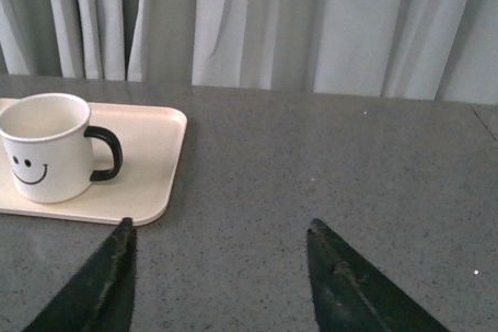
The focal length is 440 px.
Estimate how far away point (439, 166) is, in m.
0.521
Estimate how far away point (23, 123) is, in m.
0.487
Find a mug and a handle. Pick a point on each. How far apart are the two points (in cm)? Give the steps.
Mug: pixel (56, 163), depth ≈ 43.2 cm
Handle: pixel (96, 133), depth ≈ 44.4 cm
Difference across the image ≈ 4.9 cm
Depth difference = 44.4 - 43.2 = 1.2 cm
Total distance = √(difference across the image² + depth difference²) = √(4.9² + 1.2²) = 5.0 cm
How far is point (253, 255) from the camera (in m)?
0.403
